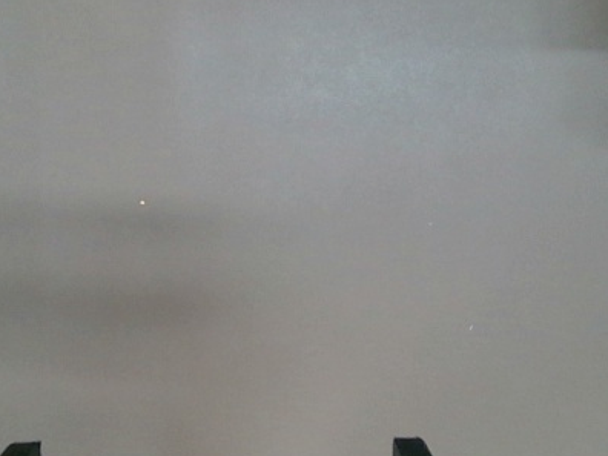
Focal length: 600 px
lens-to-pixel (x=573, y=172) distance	0.661m
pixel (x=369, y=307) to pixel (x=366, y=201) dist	0.119m
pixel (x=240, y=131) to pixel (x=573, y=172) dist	0.361m
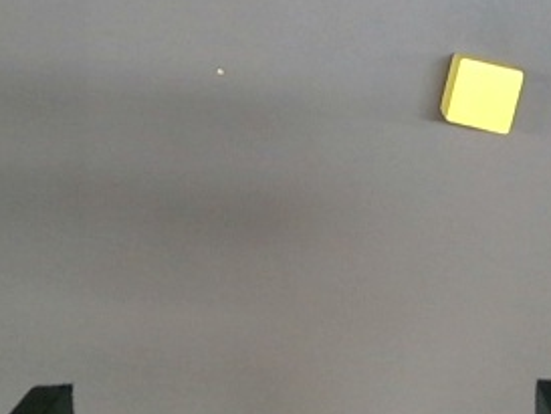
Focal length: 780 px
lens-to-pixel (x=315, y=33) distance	0.621m
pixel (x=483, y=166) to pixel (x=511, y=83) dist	0.089m
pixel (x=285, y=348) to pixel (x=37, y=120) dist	0.286m
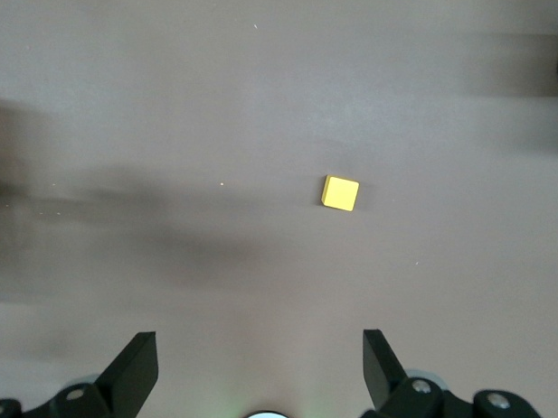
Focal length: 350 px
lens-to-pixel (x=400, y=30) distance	0.578m
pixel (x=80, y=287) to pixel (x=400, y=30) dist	0.753m
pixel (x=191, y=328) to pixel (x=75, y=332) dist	0.239m
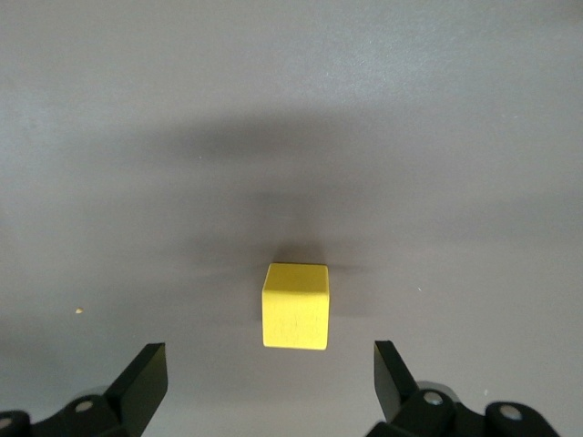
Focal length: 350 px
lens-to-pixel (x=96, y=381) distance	0.359m
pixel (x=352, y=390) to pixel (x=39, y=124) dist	0.358m
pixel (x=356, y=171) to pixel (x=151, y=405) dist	0.203m
